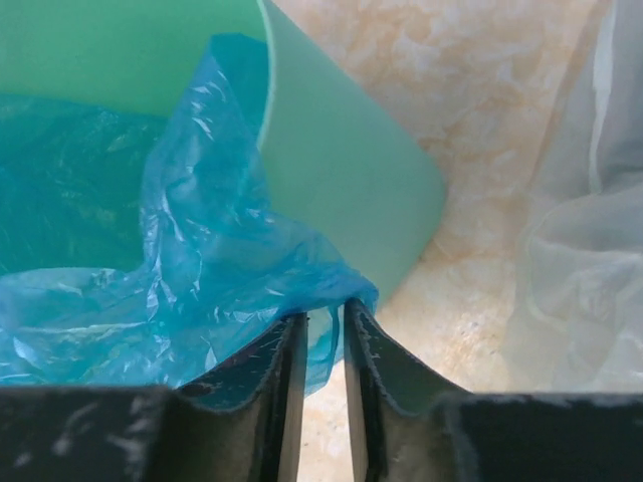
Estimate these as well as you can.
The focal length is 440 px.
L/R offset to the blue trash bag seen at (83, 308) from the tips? That's 8 centimetres to the left.
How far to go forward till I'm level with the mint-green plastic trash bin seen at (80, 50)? 15 centimetres forward.
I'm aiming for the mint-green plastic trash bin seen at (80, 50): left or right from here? Easy: left.
